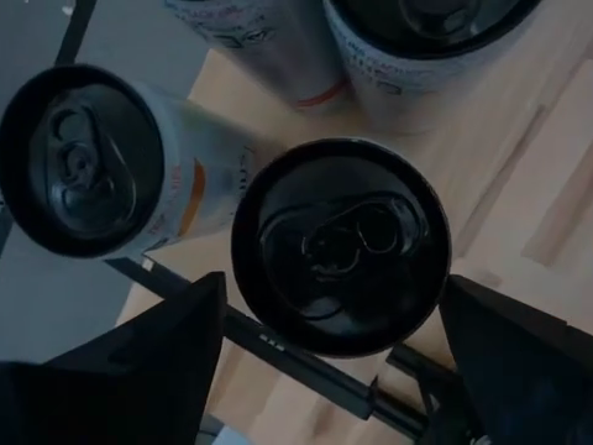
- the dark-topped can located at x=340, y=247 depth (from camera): 0.106m
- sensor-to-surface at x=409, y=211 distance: 0.104m
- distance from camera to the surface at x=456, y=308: 0.097m
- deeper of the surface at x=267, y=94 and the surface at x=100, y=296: the surface at x=100, y=296
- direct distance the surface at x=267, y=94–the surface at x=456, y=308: 0.199m
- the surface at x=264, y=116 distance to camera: 0.259m
